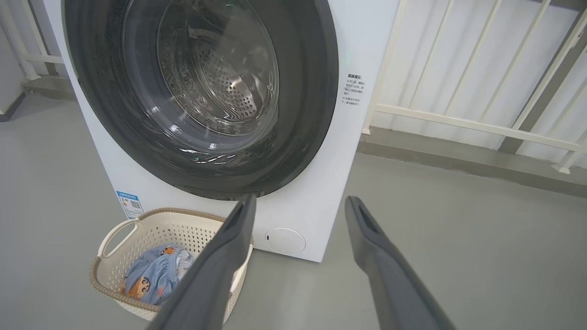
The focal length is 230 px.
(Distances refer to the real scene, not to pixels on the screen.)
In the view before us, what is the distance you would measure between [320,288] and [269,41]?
562mm

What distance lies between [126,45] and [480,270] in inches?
41.41

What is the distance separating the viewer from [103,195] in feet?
2.504

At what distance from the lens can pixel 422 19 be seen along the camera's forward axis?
3.310 ft

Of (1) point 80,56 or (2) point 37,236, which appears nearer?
(1) point 80,56

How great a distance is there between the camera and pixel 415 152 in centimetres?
118.5

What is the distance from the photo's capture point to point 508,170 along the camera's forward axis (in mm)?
1124

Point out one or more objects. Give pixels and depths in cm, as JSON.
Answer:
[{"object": "door", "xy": [312, 92], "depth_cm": 34.0}, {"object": "basket", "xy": [138, 229], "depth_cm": 52.9}, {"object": "white railing", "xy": [458, 119], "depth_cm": 116.1}]

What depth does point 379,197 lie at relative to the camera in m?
0.916

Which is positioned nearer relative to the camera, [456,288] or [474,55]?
[456,288]

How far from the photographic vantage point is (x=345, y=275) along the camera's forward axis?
60.9 cm

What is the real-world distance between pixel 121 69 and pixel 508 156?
70.49 inches

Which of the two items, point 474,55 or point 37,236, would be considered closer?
point 37,236

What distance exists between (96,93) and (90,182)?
0.577m

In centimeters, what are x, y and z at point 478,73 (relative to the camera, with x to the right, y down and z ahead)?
(90.8, -43.5, 106.5)

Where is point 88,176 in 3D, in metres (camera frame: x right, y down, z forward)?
(-0.762, 0.052, 0.837)

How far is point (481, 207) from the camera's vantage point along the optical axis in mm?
928

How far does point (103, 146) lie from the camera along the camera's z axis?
526mm
